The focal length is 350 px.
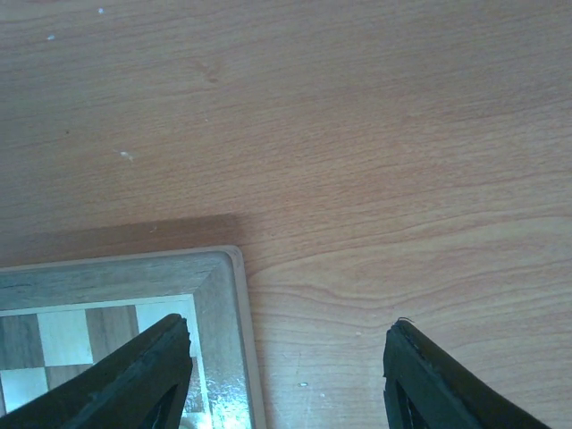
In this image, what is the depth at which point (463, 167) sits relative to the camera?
18.5 centimetres

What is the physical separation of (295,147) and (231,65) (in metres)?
0.059

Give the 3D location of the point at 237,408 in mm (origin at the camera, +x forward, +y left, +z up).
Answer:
(183, 26, -103)

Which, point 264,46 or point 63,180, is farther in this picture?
point 63,180

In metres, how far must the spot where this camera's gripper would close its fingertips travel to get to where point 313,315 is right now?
0.108

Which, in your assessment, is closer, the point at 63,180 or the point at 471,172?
the point at 471,172

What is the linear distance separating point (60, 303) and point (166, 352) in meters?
0.153

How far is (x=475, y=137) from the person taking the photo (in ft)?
0.600

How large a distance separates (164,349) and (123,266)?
0.414ft

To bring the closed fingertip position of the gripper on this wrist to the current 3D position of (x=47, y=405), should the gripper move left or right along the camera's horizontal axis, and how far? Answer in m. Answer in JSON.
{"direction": "left", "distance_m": 0.036}

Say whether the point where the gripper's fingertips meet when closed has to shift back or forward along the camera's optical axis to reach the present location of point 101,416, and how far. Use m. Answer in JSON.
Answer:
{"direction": "back", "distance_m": 0.043}

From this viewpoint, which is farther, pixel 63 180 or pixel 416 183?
pixel 63 180

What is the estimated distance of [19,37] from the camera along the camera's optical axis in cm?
21.1

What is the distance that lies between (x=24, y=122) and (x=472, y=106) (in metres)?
0.261

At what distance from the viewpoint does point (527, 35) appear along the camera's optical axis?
0.177 meters

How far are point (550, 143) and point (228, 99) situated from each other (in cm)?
17.3

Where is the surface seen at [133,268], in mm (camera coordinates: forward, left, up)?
(184, 81, -29)

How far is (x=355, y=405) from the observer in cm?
20.0

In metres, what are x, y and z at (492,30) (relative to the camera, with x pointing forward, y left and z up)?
(0.179, -0.106, 0.094)

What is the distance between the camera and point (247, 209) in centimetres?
20.1

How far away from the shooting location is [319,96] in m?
0.191

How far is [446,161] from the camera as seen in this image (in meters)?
0.185

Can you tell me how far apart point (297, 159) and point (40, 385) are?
19.3 cm

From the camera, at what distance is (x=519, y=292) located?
18.5 centimetres

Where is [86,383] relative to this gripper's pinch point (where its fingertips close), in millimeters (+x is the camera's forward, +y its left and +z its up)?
(-39, 33, 6)
